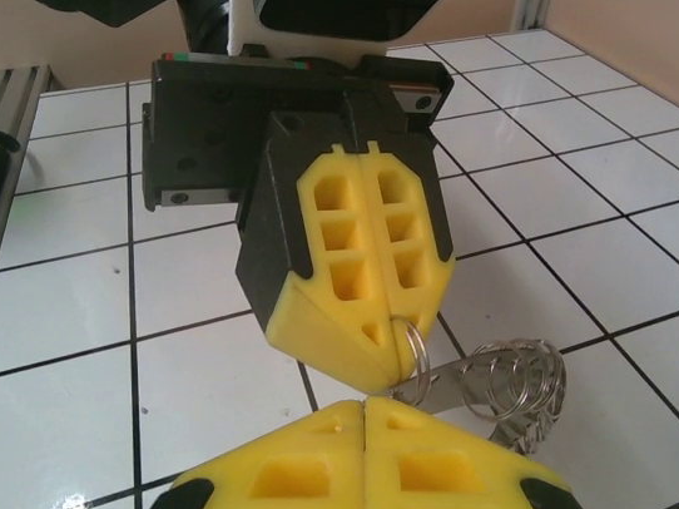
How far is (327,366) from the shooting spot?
13.5 centimetres

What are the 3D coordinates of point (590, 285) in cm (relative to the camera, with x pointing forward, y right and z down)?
(35.8, 18.5, 2.3)

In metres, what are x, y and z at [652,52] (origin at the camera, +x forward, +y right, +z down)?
(0.605, 0.396, -0.256)

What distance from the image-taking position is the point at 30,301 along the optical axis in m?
0.355

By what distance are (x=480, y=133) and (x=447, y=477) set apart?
0.487m

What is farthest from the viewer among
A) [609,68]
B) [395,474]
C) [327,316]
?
[609,68]

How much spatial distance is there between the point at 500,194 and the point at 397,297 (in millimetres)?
340

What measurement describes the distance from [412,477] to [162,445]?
24.4cm

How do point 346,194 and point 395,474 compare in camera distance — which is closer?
point 395,474

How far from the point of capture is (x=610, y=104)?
1.828ft

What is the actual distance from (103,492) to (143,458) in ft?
0.077

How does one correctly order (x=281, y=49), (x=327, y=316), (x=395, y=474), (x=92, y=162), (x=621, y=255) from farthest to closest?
(x=92, y=162), (x=621, y=255), (x=281, y=49), (x=327, y=316), (x=395, y=474)

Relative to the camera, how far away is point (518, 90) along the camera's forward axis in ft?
1.913

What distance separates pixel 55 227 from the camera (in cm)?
41.1

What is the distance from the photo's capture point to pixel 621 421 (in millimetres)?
281

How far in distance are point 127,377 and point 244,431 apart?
0.085 meters

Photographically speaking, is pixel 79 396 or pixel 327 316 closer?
pixel 327 316

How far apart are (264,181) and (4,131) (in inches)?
20.68

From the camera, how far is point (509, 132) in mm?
514

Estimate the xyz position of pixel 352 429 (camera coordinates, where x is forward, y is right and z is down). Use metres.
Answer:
(0.078, 0.002, 0.027)

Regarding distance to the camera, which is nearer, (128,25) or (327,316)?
(327,316)

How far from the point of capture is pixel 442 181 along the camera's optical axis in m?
0.453

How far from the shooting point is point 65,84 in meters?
0.662
